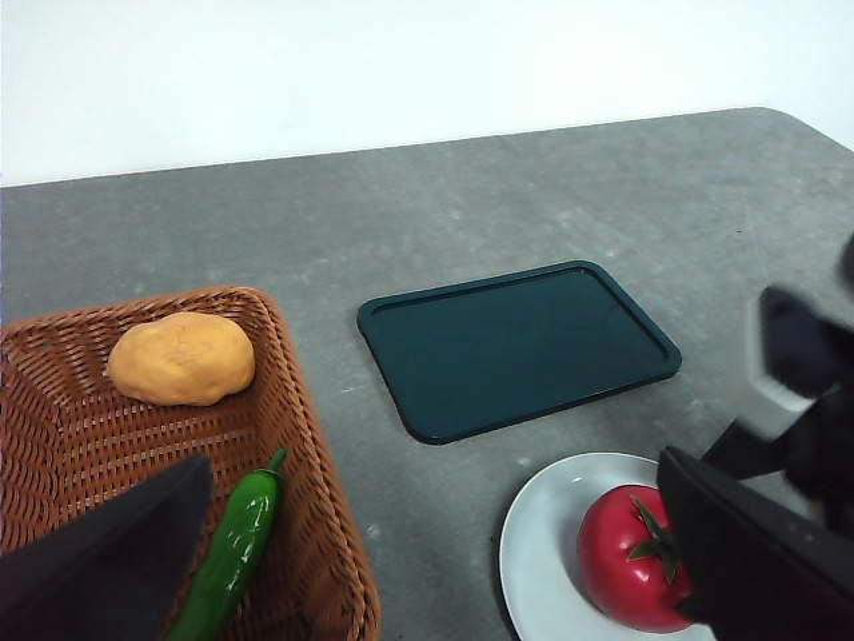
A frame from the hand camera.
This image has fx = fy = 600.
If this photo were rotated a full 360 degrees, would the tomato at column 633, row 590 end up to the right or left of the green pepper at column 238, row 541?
Right.
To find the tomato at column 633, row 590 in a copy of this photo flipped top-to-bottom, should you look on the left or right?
Right.
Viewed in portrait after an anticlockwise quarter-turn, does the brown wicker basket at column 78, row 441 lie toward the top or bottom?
Bottom.
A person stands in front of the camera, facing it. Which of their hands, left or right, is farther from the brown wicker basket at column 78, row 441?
Left.
